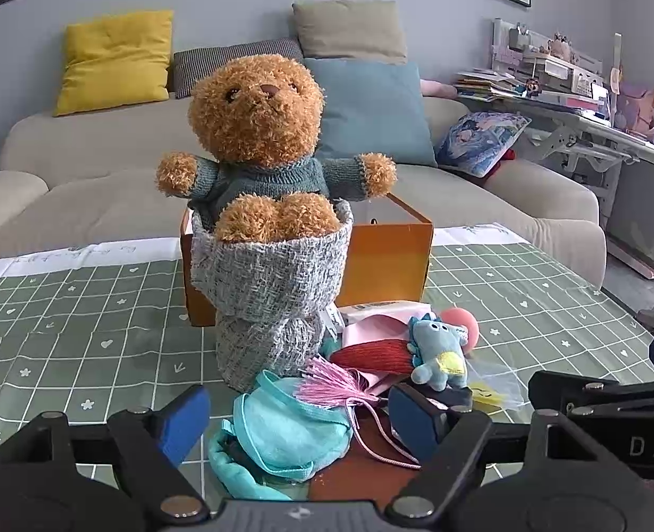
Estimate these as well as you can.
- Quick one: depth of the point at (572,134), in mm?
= 1258
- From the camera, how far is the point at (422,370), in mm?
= 327
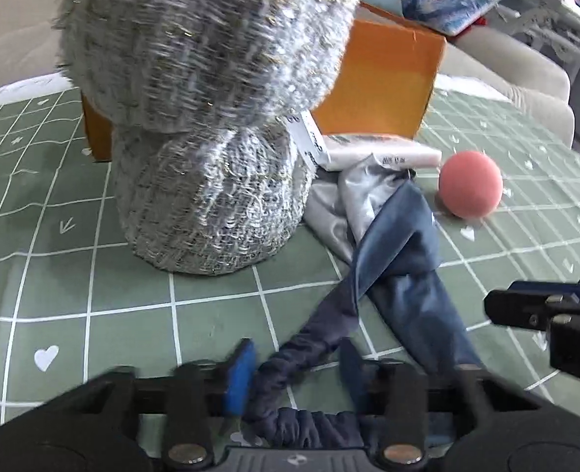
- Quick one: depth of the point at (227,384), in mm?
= 92
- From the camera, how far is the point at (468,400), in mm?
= 73
